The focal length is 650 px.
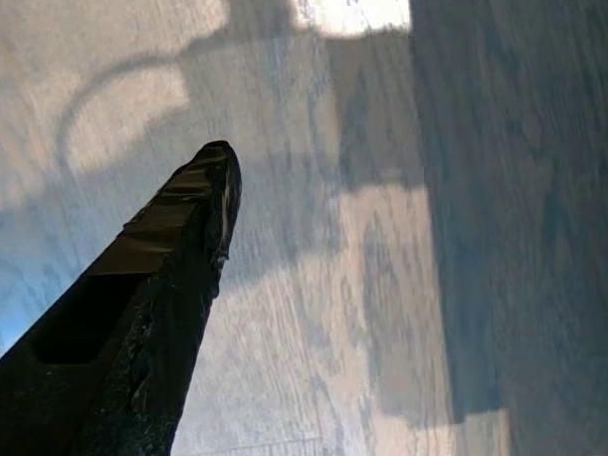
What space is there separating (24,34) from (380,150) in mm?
211

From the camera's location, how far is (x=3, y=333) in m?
0.454

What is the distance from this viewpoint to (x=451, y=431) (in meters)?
0.478

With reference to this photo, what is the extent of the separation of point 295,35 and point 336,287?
0.547ft

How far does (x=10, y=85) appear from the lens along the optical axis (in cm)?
40.1

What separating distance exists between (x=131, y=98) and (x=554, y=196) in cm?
27.2

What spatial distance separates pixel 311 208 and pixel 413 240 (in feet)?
0.234

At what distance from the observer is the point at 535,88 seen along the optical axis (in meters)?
0.391

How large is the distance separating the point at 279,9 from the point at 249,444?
0.303m

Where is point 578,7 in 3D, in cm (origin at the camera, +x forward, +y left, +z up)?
(37.1, -16.6, 13.5)

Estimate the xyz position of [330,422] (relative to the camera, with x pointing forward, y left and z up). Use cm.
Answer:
(48.0, -2.0, -14.1)

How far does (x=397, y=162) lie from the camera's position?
41.5 cm

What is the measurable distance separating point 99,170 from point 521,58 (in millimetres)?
266

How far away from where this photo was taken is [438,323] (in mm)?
450

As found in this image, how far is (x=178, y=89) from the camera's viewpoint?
1.330 feet

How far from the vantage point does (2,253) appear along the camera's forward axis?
1.426 ft

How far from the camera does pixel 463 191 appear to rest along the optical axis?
16.45 inches

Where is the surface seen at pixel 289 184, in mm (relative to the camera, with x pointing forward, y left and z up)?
(423, 8, 28)
